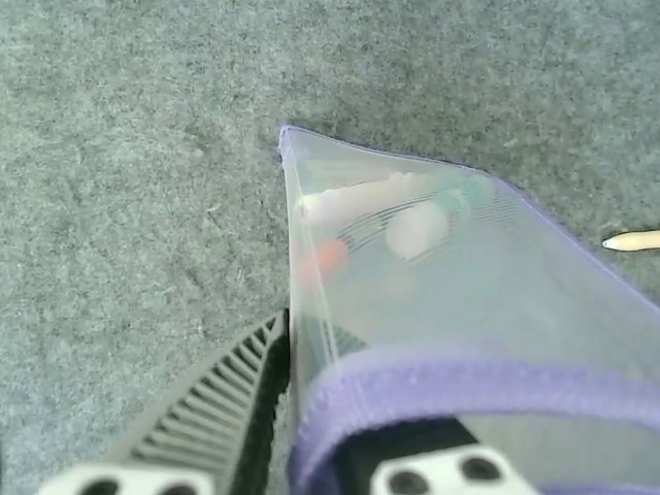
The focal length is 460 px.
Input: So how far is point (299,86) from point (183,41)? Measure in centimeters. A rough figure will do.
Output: 7
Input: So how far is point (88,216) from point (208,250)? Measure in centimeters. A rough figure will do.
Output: 7
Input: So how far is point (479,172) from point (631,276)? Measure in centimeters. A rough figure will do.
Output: 12
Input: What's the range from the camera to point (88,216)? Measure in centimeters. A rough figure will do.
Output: 26
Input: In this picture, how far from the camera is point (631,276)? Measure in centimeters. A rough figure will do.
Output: 29
